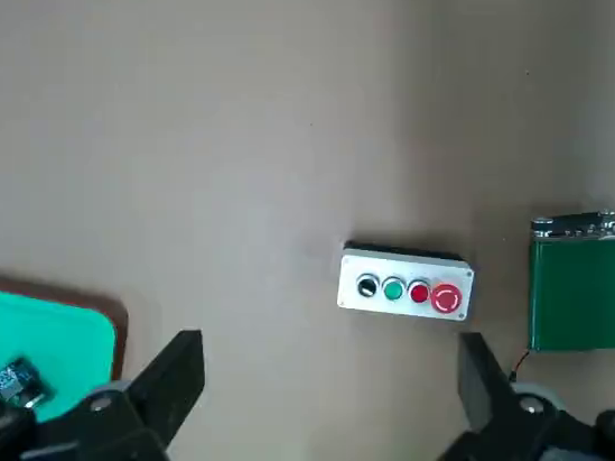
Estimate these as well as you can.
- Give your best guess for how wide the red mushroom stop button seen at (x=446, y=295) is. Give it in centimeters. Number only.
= 3.8
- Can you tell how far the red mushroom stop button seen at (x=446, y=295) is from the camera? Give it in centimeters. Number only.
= 54.1
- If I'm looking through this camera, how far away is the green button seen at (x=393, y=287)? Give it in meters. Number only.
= 0.550
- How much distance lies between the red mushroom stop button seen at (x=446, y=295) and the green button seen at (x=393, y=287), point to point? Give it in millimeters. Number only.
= 66
